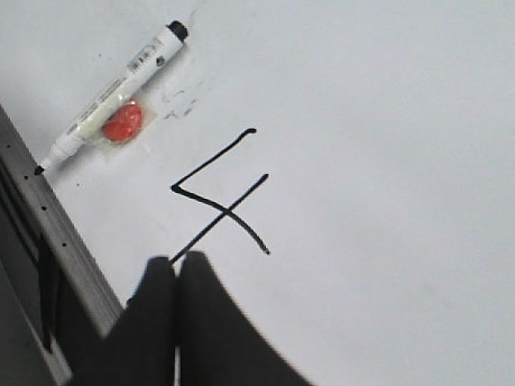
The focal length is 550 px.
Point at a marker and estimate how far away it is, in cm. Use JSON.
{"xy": [166, 45], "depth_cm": 33.5}
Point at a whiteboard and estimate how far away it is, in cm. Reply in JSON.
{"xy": [360, 20], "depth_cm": 29.3}
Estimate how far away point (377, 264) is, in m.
0.253
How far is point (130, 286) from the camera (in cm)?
31.3
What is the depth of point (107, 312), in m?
0.312
